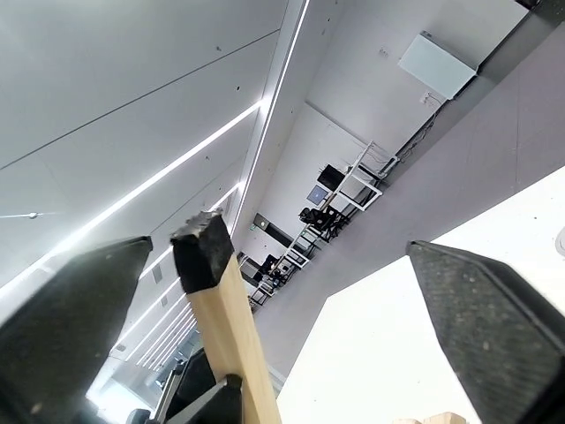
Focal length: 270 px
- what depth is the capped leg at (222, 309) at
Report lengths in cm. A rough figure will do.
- The capped leg at (222, 309) sits about 11 centimetres away.
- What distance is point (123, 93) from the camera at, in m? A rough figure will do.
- It's about 2.09 metres away.
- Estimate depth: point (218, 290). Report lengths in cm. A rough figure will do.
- The camera is 11 centimetres from point (218, 290).
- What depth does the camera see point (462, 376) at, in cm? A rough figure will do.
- I'd say 7 centimetres.
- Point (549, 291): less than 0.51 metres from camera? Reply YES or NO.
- YES
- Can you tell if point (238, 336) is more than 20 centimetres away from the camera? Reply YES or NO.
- NO
